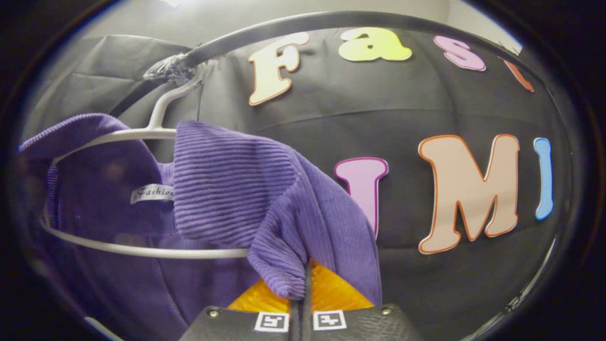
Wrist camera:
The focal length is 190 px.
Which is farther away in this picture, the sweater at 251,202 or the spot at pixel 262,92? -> the spot at pixel 262,92
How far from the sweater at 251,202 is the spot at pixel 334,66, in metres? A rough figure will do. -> 0.55 m
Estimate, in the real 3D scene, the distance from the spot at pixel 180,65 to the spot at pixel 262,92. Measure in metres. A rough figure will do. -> 0.50 m
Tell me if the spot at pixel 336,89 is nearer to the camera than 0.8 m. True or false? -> true
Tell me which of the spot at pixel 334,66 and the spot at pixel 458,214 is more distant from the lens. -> the spot at pixel 334,66
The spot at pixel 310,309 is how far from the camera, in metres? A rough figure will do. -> 0.07 m
